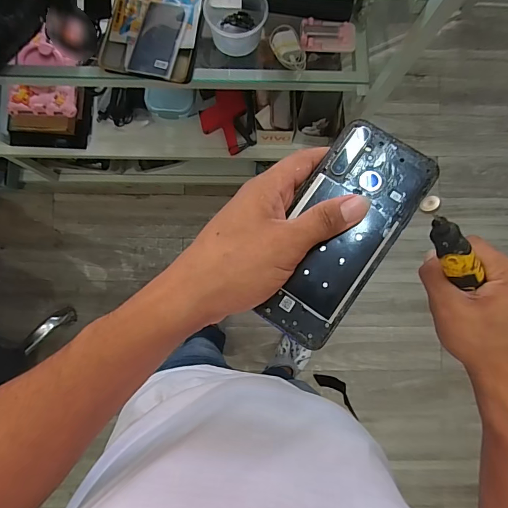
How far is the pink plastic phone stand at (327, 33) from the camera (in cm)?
74.3
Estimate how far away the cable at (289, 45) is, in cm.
73.4
